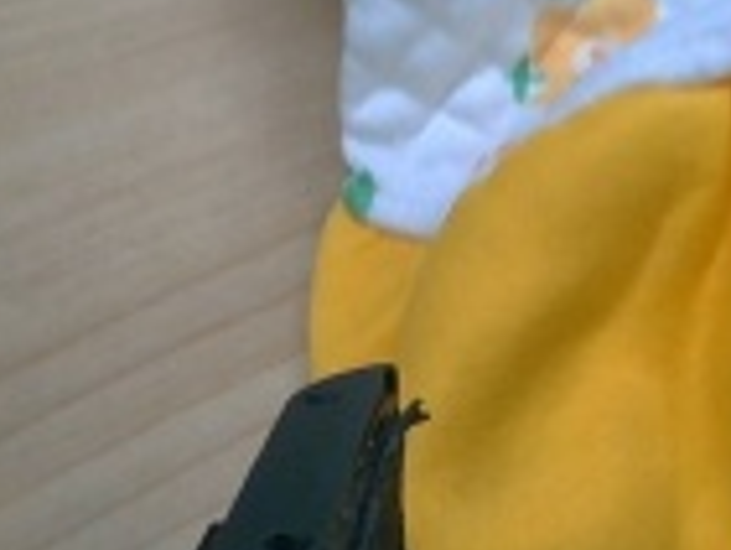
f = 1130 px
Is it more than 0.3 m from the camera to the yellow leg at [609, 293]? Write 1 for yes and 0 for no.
0
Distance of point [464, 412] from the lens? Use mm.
about 141 mm
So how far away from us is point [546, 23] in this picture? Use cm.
about 18.6 cm
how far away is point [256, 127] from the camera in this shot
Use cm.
about 21.0 cm
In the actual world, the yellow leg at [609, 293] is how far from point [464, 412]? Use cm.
about 2.6 cm
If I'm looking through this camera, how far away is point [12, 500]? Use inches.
about 6.6 in
